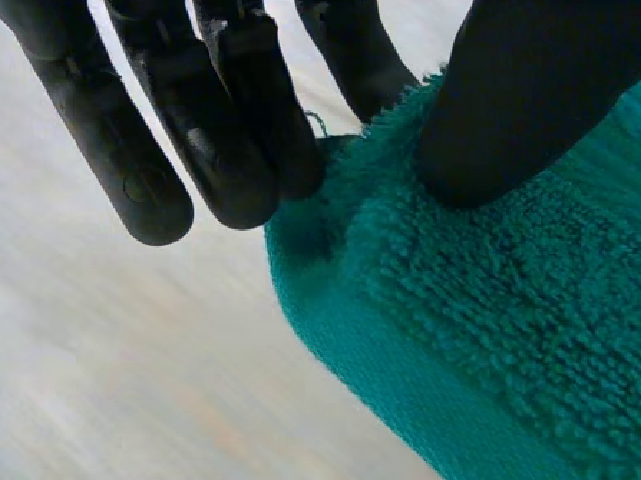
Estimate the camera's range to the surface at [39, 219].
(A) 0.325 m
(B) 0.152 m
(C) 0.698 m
C
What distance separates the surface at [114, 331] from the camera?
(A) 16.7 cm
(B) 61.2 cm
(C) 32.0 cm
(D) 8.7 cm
B
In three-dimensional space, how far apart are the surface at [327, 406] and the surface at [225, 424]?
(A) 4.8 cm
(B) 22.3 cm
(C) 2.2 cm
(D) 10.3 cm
D
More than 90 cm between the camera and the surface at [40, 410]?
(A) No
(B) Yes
A
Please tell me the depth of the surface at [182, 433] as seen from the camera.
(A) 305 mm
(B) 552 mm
B
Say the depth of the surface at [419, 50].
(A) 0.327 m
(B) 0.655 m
B
